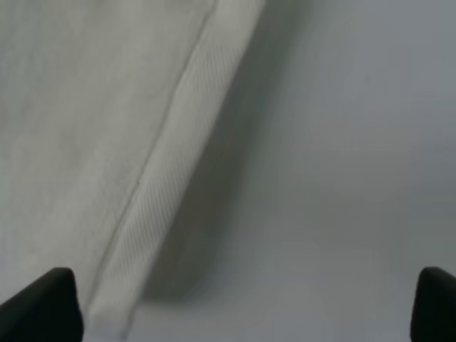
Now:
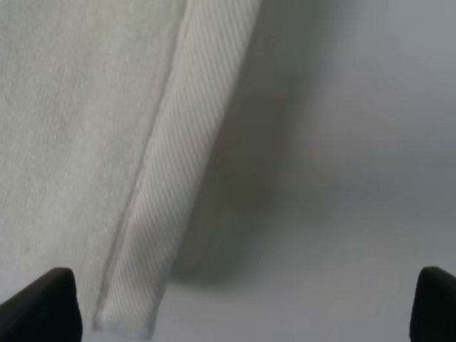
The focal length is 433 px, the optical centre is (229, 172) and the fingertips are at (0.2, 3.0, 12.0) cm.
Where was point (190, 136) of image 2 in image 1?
[177, 164]
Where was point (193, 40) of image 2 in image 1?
[184, 100]
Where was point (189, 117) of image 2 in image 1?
[178, 151]
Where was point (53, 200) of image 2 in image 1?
[59, 211]
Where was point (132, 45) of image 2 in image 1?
[139, 101]
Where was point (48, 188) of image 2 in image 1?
[56, 201]
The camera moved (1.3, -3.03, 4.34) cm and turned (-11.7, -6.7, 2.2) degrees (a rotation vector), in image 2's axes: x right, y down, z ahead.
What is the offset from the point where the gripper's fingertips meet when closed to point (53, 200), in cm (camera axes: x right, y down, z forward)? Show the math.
In image 1: (59, 211)
Lens distortion: small
Without the rotation = (59, 211) rotated by (11.7, 6.7, -2.2) degrees = (115, 128)
Shift in y = 128 - 200 = -72 px
Pixels from centre = 128 - 172 = -44 px
Depth = (focal length * move down - pixels from centre * move ahead) / shift = (433 * (-3.03) - (-44) * 4.34) / (-72) = (-1311.99 - (-190.96)) / (-72) = -1121.03 / (-72) = 15.6 cm
Right of the camera = (x - centre x) * depth / focal length = (53 - 229) * 15.6 / 433 = -6.3 cm
Down from the camera = (y - centre y) * depth / focal length = (200 - 172) * 15.6 / 433 = 1.0 cm
Offset = (right, down, depth) - fingertips = (-6.3, 1.0, 15.6) - (0.2, 3.0, 12.0) = (-6.5, -2.0, 3.6) cm
If I closed now, would that point be between the fingertips? no
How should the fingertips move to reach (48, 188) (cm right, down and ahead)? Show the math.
In image 1: (56, 201)
Lens distortion: small
Without the rotation = (56, 201) rotated by (11.7, 6.7, -2.2) degrees = (111, 118)
Shift in y = 118 - 188 = -70 px
Pixels from centre = 118 - 172 = -54 px
Depth = (focal length * move down - pixels from centre * move ahead) / shift = (433 * (-3.03) - (-54) * 4.34) / (-70) = (-1311.99 - (-234.36)) / (-70) = -1077.63 / (-70) = 15.4 cm
Right of the camera = (x - centre x) * depth / focal length = (48 - 229) * 15.4 / 433 = -6.4 cm
Down from the camera = (y - centre y) * depth / focal length = (188 - 172) * 15.4 / 433 = 0.6 cm
Offset = (right, down, depth) - fingertips = (-6.4, 0.6, 15.4) - (0.2, 3.0, 12.0) = (-6.6, -2.4, 3.4) cm
If I closed now, would that point be between the fingertips? no
